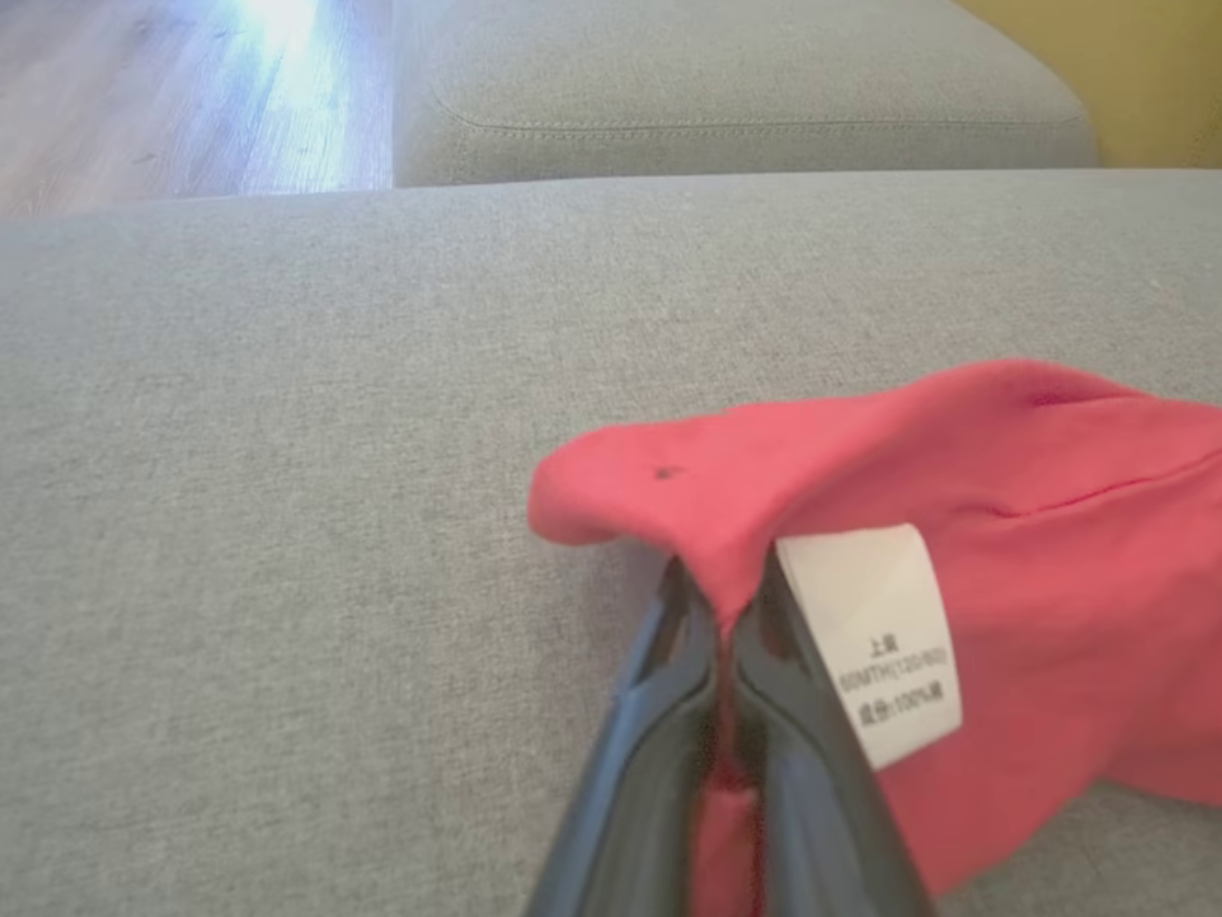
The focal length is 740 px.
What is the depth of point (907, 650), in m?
0.103
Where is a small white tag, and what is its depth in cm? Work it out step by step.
Location: (858, 571)
Opposite edges: (844, 534), (932, 741)
Apparent size = sqrt((932 - 844)^2 + (741 - 534)^2) = 225 px
Actual size: about 3.1 cm
Distance = focal length * actual size / apparent size = 740 * 3.1 / 225 = 10.2 cm
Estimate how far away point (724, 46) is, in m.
0.543
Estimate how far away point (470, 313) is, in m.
0.256
